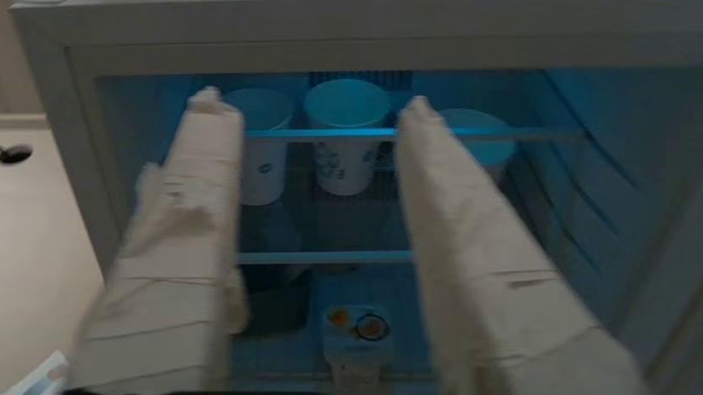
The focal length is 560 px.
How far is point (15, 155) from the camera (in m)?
0.922
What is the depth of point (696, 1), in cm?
23.0
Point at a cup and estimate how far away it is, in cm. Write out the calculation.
Pixel: (357, 346)
Edges: (355, 305), (360, 387)
Apparent size = sqrt((360 - 355)^2 + (387 - 305)^2) = 82 px
Actual size ≈ 7.9 cm
Depth = focal length * actual size / apparent size = 560 * 7.9 / 82 = 54.0 cm
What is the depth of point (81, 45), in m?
0.272
